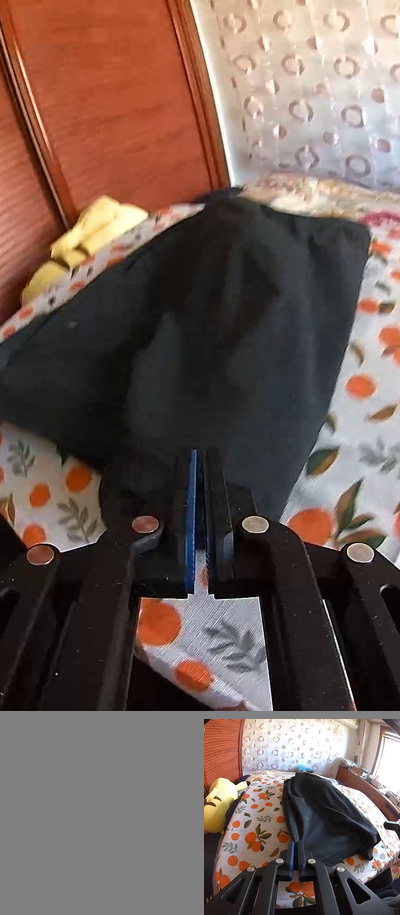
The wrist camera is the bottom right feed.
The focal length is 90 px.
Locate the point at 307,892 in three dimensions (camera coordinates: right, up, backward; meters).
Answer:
(0.011, -0.119, -0.112)

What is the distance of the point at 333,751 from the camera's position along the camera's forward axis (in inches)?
66.50

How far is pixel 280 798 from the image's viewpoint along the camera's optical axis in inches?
10.83

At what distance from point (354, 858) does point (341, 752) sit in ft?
7.96

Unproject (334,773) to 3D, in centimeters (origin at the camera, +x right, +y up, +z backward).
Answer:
(84.5, 109.7, -208.8)

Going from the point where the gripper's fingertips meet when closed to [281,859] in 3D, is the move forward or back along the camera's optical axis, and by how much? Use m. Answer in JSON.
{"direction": "back", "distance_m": 0.054}

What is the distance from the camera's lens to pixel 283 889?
109 millimetres

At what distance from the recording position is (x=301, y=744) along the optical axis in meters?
1.55

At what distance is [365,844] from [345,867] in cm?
7.0

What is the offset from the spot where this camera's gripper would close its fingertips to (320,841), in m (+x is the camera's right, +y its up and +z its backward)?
(0.045, -0.008, -0.045)

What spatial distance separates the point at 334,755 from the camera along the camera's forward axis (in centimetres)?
176.5

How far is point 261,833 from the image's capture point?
6.83 inches

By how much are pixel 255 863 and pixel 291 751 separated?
210.4cm

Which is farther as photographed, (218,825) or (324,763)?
(324,763)

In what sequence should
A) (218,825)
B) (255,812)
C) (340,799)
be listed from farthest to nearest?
(218,825) → (340,799) → (255,812)

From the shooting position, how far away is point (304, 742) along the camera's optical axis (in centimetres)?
151.9

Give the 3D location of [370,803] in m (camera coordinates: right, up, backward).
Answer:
(0.403, 0.082, -0.439)

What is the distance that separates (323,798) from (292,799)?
88mm

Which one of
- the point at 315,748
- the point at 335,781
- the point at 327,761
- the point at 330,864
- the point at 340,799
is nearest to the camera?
the point at 330,864

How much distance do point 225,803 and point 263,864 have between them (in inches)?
17.88

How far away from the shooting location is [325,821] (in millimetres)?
213

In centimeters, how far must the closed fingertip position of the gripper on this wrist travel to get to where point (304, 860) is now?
5.1

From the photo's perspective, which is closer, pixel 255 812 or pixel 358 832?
pixel 358 832

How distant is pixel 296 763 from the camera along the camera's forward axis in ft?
6.03

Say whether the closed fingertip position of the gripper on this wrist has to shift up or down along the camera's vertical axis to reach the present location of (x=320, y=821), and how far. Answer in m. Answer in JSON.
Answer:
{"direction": "up", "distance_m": 0.030}

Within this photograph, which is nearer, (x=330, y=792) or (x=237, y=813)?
(x=237, y=813)

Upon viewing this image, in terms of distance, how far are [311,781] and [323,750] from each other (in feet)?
6.55
